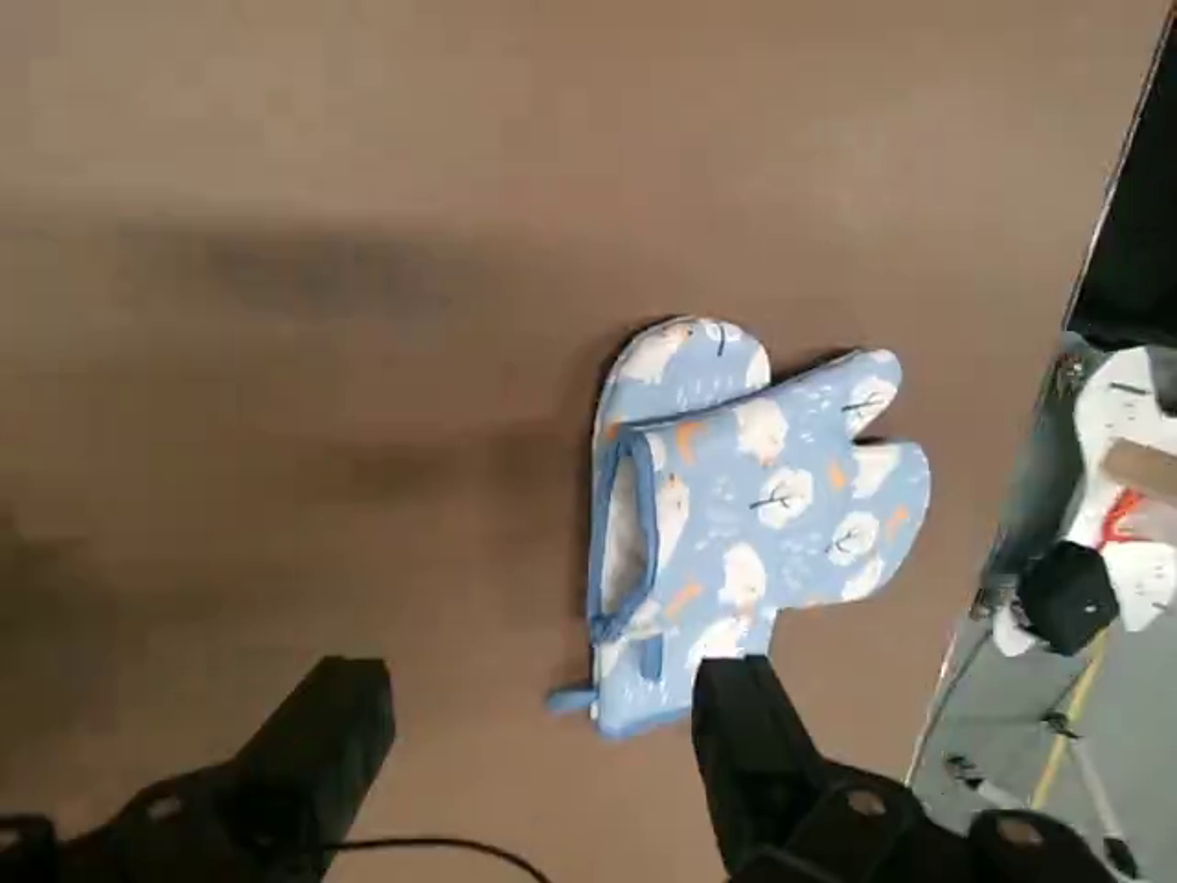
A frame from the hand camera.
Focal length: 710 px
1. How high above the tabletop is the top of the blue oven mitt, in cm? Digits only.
5.7
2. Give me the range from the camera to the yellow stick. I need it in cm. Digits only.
238.9
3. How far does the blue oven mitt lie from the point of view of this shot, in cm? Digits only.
37.9
